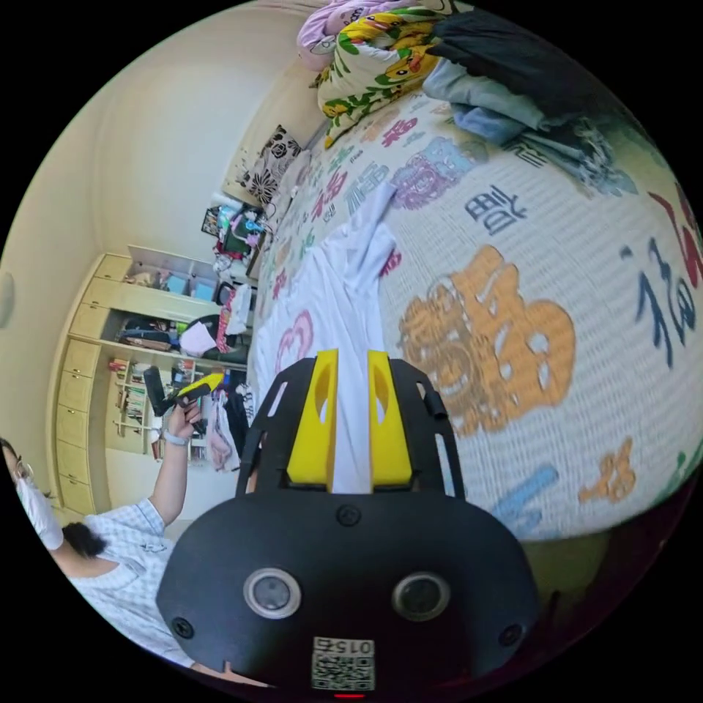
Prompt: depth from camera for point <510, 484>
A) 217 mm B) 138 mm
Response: B)

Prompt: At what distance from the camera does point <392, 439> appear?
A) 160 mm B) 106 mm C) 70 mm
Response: C)

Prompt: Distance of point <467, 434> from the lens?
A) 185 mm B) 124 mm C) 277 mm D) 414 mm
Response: A)

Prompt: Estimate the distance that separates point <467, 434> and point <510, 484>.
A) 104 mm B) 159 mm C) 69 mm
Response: C)

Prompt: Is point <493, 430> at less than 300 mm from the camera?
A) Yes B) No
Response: A)

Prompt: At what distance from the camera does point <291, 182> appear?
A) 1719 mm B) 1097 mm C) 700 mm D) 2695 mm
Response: B)

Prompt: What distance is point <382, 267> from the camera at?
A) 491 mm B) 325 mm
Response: B)

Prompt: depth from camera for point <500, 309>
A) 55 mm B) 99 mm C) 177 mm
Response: C)

